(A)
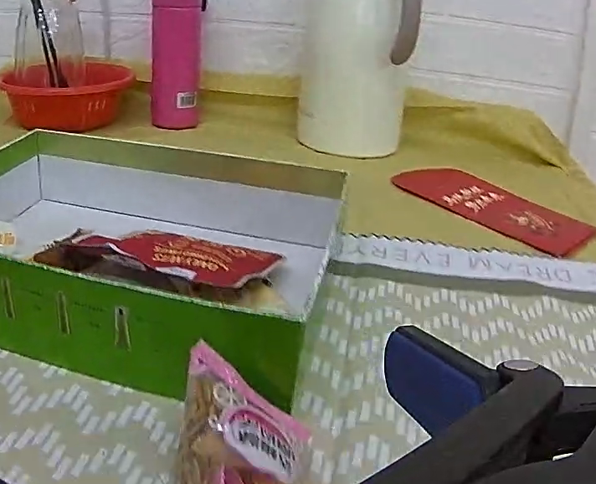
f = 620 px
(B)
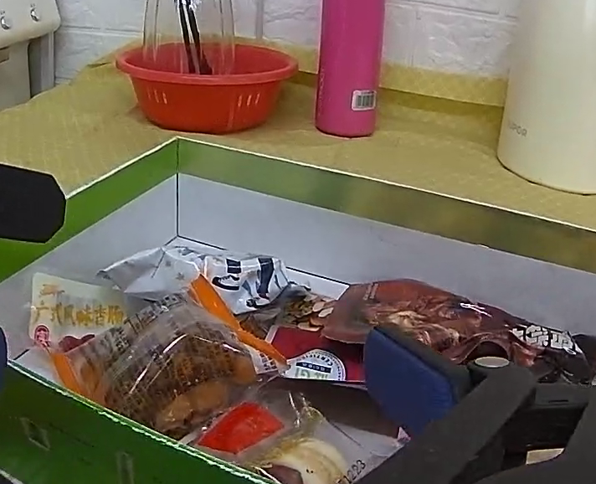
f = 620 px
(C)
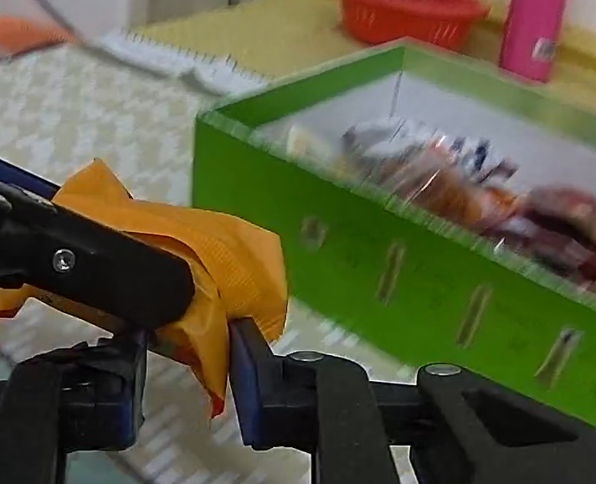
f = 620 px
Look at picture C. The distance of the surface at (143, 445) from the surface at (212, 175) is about 128mm.
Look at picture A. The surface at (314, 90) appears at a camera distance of 734mm.
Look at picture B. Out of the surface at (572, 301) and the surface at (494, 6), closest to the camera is the surface at (572, 301).
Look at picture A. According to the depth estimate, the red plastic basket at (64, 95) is 690mm from the camera.
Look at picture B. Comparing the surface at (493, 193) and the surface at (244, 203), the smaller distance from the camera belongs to the surface at (244, 203).
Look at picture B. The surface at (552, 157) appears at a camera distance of 540mm.
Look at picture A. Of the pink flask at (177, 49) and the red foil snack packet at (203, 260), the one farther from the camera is the pink flask.
